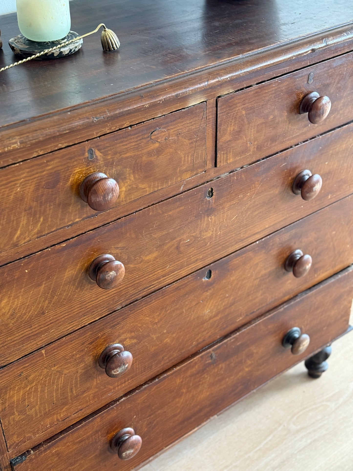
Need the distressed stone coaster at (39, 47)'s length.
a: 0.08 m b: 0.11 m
b
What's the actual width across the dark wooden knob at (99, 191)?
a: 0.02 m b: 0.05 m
b
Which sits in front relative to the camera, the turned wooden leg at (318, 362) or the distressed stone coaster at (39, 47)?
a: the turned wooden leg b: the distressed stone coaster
b
